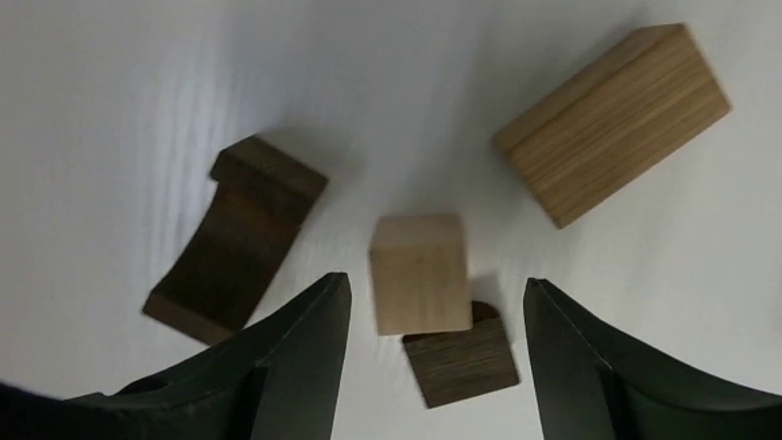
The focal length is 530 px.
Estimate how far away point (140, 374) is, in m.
0.197
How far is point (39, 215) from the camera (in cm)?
17.8
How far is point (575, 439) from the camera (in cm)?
9.9
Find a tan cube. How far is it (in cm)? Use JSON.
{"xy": [418, 259], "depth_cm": 15.6}
